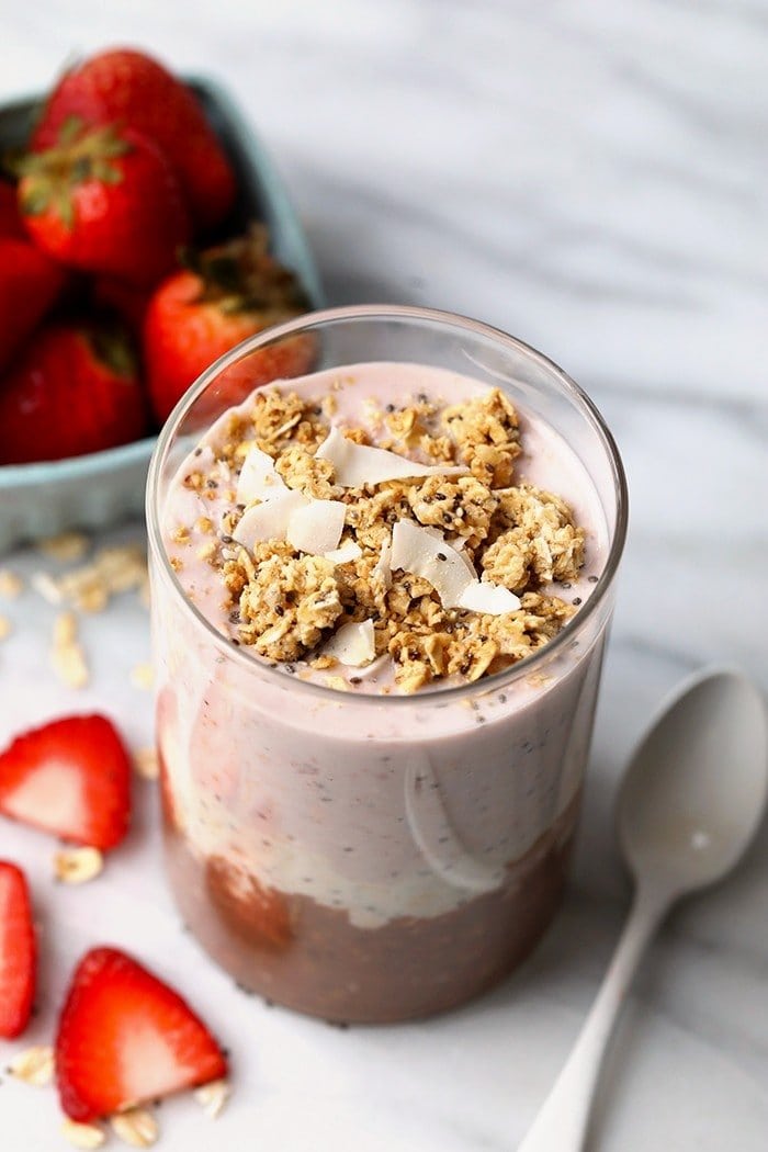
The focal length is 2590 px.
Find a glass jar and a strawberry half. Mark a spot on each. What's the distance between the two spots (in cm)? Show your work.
Glass jar: pixel (372, 778), depth ≈ 42.1 cm
Strawberry half: pixel (126, 1038), depth ≈ 48.5 cm
Offset in the image plane ≈ 7.1 cm
Depth offset = 48.5 - 42.1 = 6.4 cm
Straight-line distance = √(offset in the image plane² + depth offset²) = √(7.1² + 6.4²) = 9.6 cm
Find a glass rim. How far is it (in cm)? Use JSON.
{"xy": [391, 315], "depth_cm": 46.3}
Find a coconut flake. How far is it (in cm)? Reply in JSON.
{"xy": [373, 463], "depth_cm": 44.1}
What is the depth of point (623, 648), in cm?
54.5
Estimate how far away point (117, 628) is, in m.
0.546
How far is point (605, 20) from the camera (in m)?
0.649
